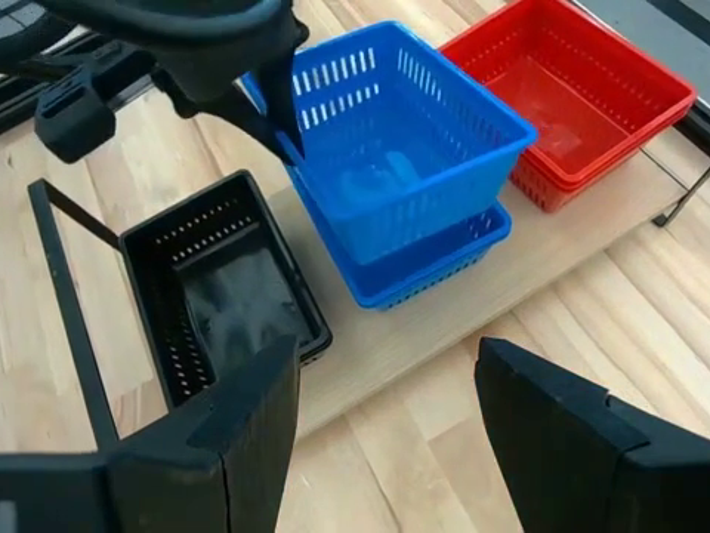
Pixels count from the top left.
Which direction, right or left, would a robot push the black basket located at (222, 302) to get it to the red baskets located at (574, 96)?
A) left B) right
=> B
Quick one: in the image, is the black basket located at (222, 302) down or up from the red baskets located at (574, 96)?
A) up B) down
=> B
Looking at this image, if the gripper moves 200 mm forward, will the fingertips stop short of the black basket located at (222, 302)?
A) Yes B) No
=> A
